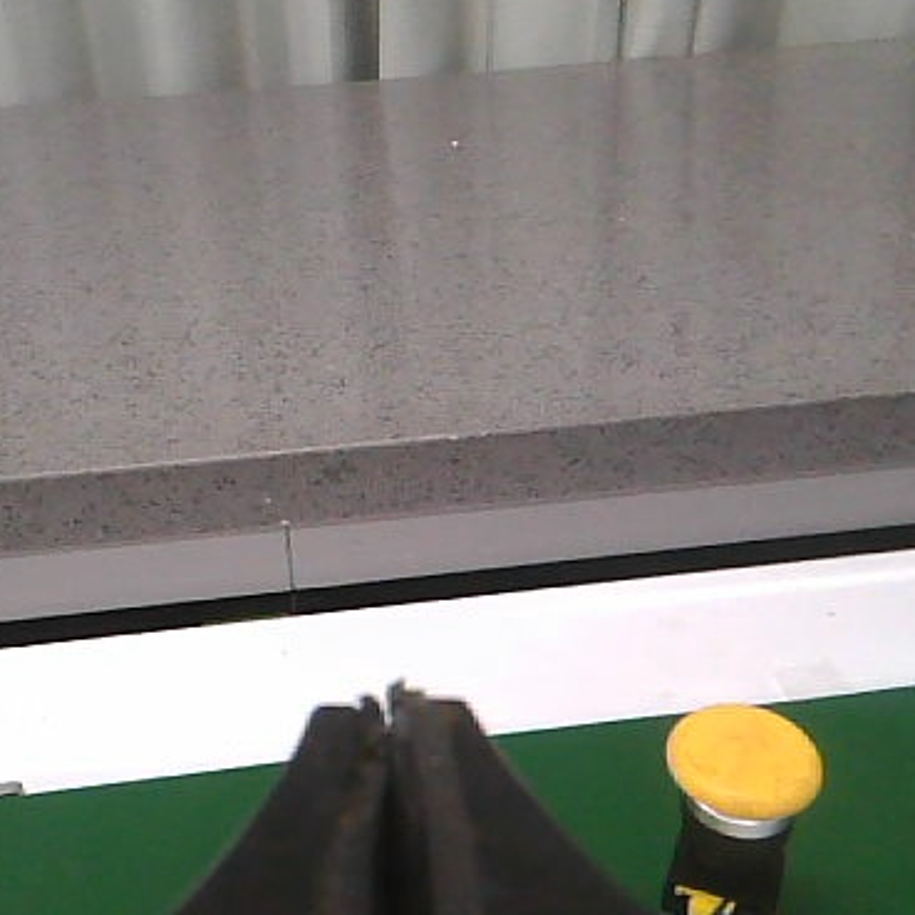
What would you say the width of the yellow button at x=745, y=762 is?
0.038 metres
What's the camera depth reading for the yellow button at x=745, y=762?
0.310 metres
